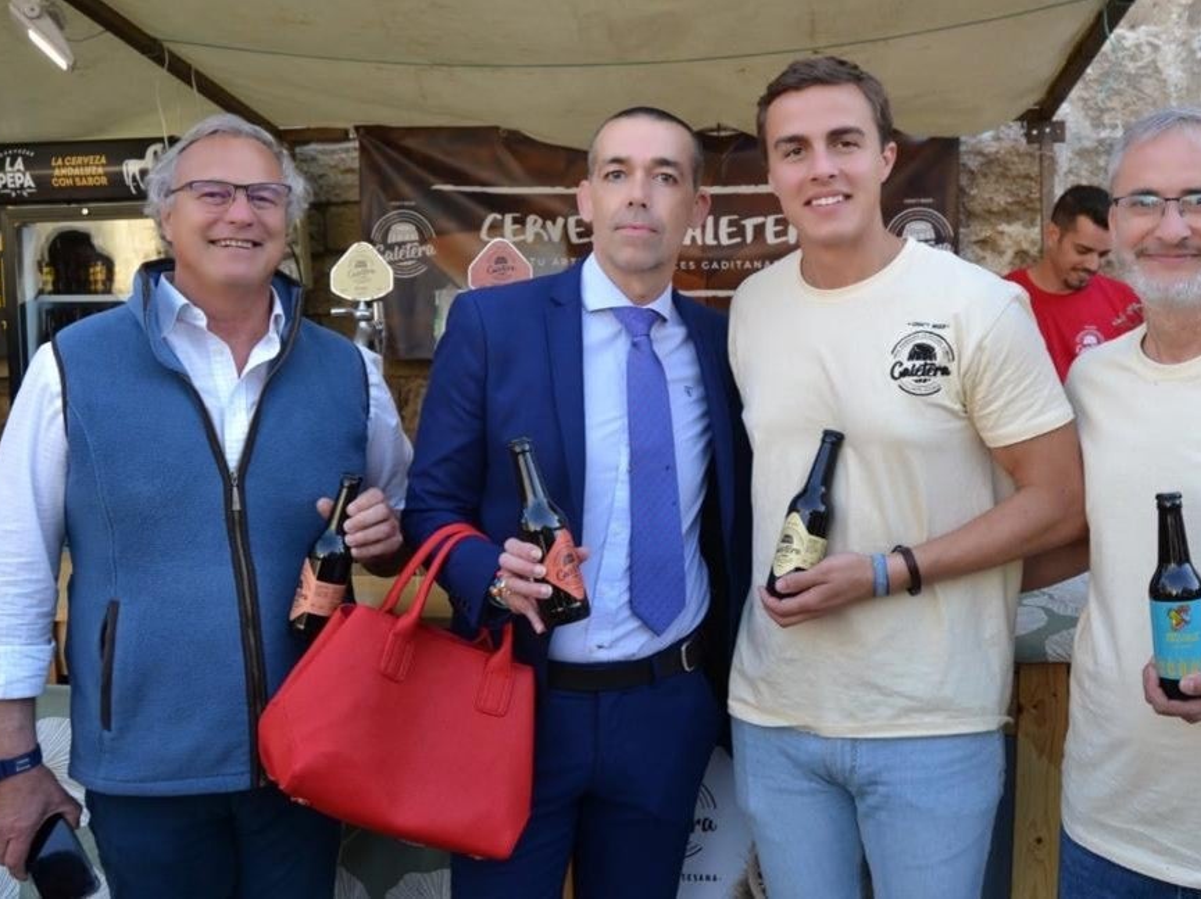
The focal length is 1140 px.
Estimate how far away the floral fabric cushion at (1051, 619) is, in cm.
271.9
